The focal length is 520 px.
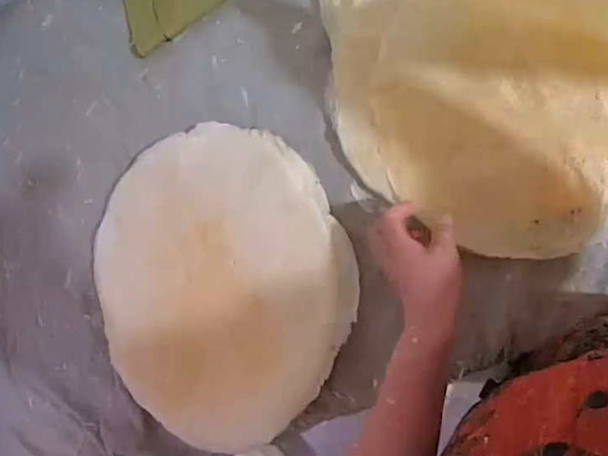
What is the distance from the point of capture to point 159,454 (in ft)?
2.149

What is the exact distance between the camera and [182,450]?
2.058 ft

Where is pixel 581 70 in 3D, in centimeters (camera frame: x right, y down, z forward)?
(27.3, -16.4, 44.9)

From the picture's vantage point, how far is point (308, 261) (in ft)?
1.831

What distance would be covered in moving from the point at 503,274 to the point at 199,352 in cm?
36.5

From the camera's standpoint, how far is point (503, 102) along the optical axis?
1.613ft

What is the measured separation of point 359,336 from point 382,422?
0.144m

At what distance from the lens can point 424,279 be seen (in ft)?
1.361

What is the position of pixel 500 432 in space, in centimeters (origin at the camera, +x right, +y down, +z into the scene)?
(11.2, 12.8, 28.1)

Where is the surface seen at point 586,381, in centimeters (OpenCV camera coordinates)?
(15.7, 9.2, 25.5)

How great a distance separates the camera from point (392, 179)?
548 millimetres

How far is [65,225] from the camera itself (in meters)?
0.764

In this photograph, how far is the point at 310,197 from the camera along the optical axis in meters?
0.569

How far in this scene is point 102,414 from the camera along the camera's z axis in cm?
68.4
